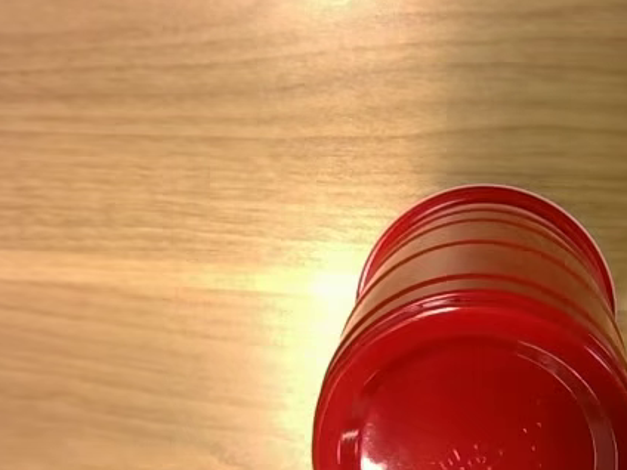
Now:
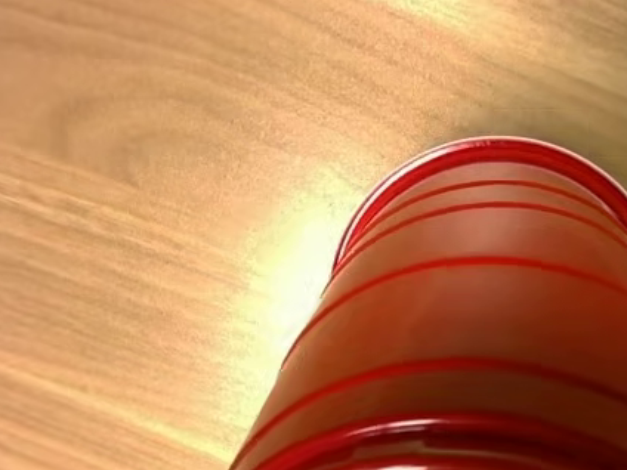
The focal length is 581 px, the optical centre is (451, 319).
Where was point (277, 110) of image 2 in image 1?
[15, 375]
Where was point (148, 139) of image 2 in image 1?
out of view
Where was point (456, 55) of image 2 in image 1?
[113, 303]
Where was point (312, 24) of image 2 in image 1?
[13, 313]
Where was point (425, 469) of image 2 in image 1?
moved
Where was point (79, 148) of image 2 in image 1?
out of view
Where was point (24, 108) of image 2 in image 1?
out of view
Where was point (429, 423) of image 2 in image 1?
moved
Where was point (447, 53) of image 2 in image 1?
[107, 304]
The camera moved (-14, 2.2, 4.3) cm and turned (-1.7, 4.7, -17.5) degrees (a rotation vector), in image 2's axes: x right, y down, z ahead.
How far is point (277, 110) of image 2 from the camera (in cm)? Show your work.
Match in image 1: (15, 375)
Lens distortion: too large to triangulate
Depth by eye ≈ 17.4 cm
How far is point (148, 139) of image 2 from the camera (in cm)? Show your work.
Match in image 1: out of view, so can't triangulate
Depth by eye ≈ 17.9 cm
